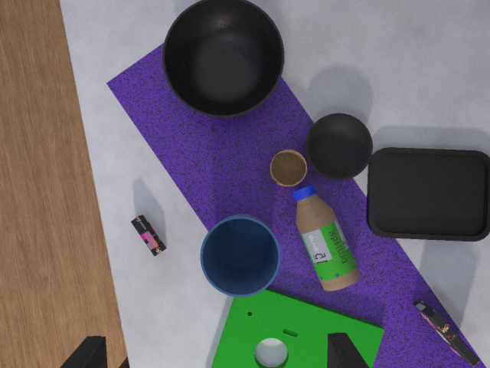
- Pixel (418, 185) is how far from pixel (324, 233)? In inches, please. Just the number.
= 6.2
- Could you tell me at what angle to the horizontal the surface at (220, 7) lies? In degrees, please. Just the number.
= 70
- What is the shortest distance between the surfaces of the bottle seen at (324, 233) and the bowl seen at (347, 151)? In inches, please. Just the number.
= 0.6
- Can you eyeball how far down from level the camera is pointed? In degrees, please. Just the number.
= 88
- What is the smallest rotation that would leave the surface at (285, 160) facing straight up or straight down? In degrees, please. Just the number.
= 0
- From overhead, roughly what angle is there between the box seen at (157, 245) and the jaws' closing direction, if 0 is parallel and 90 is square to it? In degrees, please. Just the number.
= 56
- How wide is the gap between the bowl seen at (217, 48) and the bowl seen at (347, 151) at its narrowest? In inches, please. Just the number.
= 2.8
